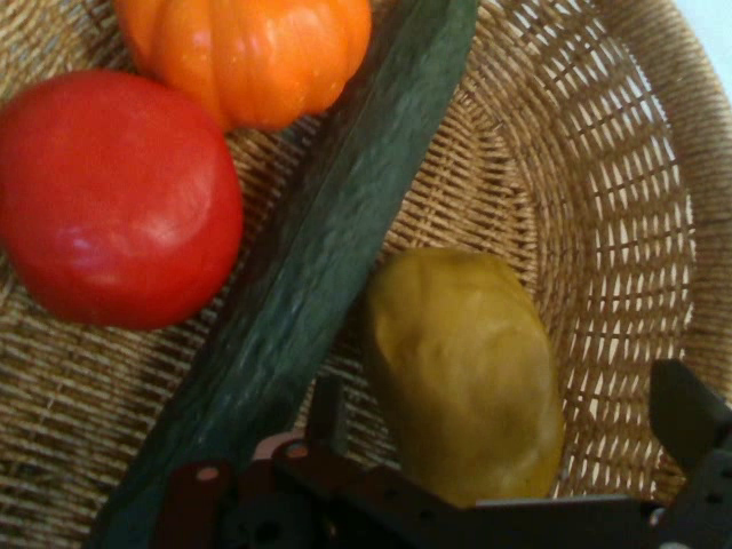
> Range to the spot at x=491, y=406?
The camera is separated from the spot at x=491, y=406 by 8 inches.
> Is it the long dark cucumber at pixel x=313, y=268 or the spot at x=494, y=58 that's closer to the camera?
Of the two, the long dark cucumber at pixel x=313, y=268 and the spot at x=494, y=58, the one nearest the camera is the long dark cucumber at pixel x=313, y=268.
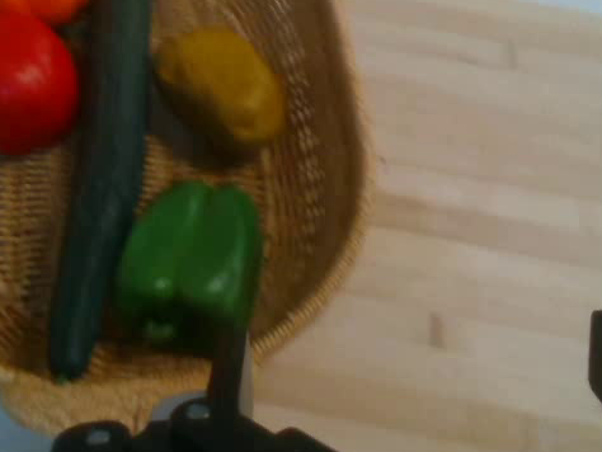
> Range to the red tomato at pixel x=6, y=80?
The camera is separated from the red tomato at pixel x=6, y=80 by 16 inches.
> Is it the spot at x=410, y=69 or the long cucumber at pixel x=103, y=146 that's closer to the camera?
Of the two, the spot at x=410, y=69 and the long cucumber at pixel x=103, y=146, the one nearest the camera is the long cucumber at pixel x=103, y=146.
